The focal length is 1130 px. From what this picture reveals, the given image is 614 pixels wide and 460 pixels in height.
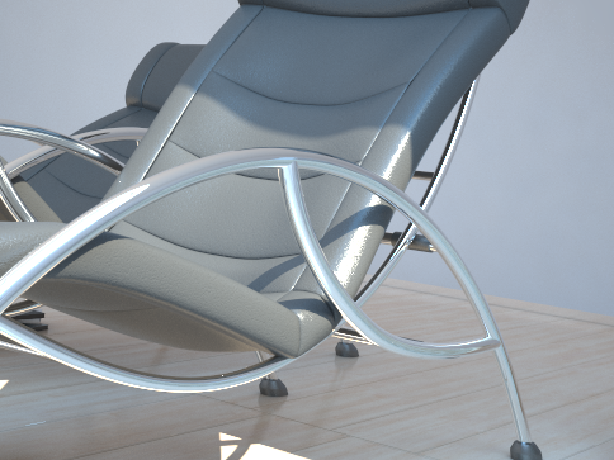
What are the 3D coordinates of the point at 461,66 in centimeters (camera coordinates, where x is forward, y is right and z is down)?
(217, 30, -32)

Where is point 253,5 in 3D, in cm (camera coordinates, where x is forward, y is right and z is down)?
(266, -12, -52)

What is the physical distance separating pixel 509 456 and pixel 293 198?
42.1 inches

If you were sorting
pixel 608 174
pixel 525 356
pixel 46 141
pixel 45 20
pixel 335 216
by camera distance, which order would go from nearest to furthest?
pixel 335 216 < pixel 46 141 < pixel 525 356 < pixel 608 174 < pixel 45 20

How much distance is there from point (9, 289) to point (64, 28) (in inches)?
224

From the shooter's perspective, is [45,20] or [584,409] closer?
[584,409]

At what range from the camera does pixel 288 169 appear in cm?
175

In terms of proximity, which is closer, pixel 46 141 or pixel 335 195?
pixel 335 195

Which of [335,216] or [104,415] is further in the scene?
[104,415]

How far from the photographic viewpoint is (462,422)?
2820mm

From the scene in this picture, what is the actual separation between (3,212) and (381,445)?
101 cm

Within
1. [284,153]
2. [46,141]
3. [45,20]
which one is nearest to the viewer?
[284,153]

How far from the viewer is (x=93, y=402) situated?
9.14ft

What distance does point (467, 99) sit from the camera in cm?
225

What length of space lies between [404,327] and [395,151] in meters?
2.21

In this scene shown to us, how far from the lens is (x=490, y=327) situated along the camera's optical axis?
2296mm

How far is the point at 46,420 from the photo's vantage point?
2.60 meters

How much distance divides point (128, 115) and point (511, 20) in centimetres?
169

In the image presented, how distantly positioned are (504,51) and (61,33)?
2.99 meters

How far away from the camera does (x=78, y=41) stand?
6.74m

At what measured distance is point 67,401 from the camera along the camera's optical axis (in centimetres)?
278

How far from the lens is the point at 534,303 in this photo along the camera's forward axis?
4.87 meters

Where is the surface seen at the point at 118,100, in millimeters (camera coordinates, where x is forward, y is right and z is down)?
(6531, -1054, -728)
